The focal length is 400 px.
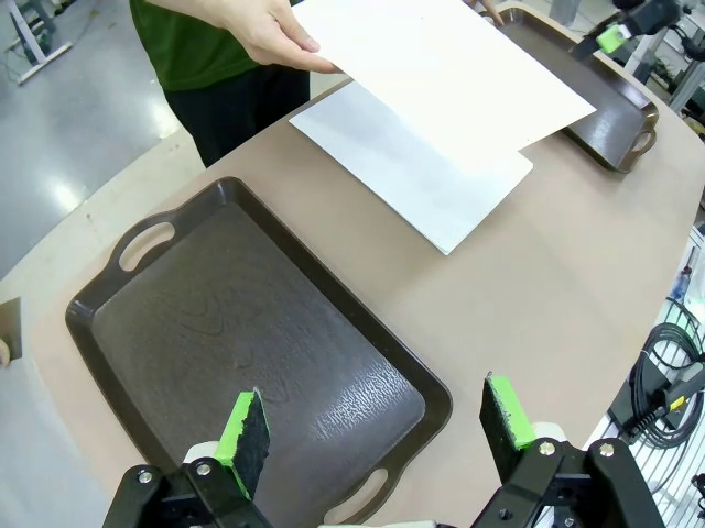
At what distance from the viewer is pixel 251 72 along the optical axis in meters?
0.661

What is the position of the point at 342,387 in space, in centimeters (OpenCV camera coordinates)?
(-1.0, 12.4, 40.6)

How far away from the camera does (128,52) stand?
6.118 ft

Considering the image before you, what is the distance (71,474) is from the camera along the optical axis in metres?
1.011

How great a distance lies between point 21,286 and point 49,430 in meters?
0.630

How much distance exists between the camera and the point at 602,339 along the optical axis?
17.33 inches

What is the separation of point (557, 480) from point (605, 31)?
1.620ft

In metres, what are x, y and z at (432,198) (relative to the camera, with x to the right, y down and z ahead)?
(0.105, -0.093, 0.507)

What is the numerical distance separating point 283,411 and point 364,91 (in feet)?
1.560

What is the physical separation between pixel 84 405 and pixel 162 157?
1414mm

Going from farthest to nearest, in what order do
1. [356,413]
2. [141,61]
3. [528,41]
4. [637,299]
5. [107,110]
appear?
[141,61] > [107,110] > [528,41] > [637,299] > [356,413]

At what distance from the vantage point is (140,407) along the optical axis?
1.259 feet

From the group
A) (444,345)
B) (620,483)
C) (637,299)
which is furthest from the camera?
(637,299)

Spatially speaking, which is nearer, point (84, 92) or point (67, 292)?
point (67, 292)

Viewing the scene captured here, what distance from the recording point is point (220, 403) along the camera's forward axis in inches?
15.44

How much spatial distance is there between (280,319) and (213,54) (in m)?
0.462

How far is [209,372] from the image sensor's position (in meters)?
0.405

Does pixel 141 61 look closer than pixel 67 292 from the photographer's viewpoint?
No

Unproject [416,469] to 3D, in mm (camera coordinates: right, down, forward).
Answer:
(68, 210, 379)

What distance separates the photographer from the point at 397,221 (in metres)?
0.492

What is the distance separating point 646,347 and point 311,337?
23.85 inches

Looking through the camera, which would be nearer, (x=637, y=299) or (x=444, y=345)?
(x=444, y=345)

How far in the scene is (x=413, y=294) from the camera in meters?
0.455
